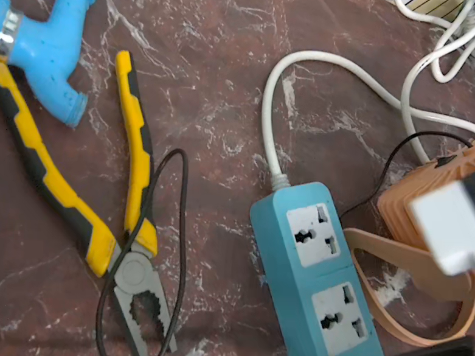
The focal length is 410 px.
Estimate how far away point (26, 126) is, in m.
0.22
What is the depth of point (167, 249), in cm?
24.8
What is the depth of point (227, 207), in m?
0.28
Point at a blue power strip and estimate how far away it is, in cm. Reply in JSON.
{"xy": [325, 317], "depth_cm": 25.2}
